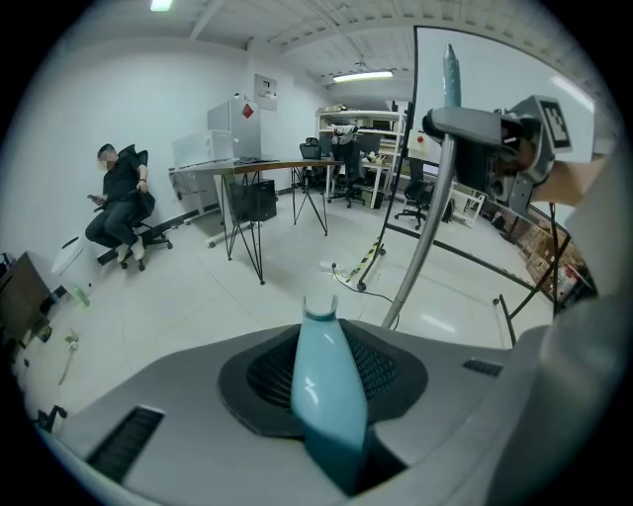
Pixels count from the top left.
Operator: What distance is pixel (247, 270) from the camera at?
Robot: Around 1.06 m
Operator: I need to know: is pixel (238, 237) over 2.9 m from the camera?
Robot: No
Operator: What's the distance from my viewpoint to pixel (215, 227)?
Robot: Around 1.59 m
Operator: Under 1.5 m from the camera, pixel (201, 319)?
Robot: Yes
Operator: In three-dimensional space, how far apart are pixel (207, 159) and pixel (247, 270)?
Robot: Around 0.93 m
